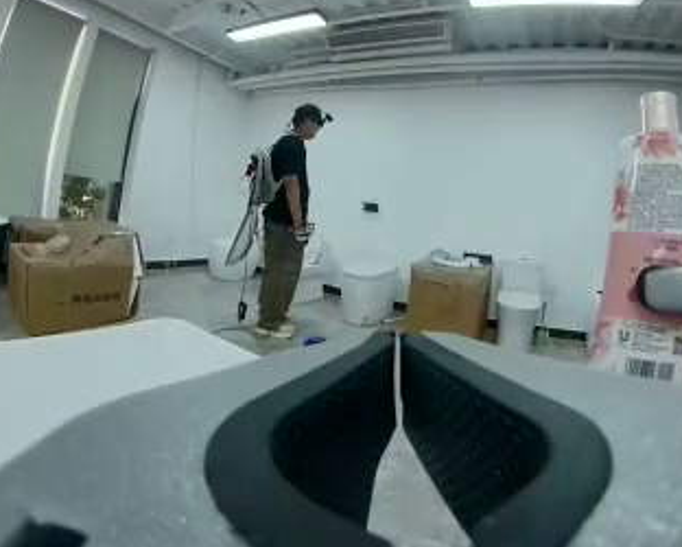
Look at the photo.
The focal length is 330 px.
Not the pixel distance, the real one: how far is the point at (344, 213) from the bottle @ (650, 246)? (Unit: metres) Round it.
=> 3.8 m.
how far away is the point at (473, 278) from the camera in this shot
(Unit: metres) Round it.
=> 2.4 m.
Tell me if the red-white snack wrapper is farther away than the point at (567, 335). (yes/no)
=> I don't see any red-white snack wrapper in this image.
